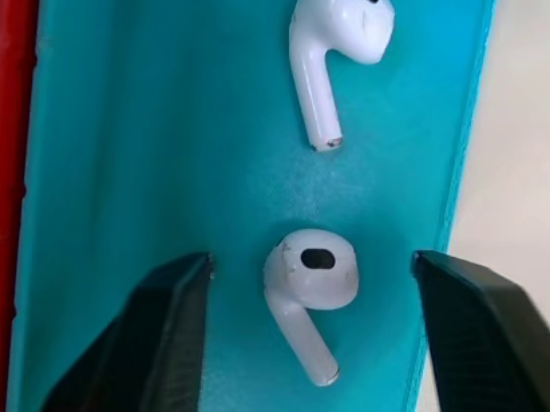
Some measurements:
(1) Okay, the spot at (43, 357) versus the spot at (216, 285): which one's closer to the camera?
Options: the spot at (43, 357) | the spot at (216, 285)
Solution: the spot at (43, 357)
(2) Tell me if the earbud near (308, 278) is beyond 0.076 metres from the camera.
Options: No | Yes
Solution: Yes
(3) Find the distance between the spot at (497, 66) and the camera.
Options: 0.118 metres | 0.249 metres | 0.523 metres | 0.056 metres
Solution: 0.118 metres
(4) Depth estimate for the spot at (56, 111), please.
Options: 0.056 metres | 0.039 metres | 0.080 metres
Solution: 0.080 metres
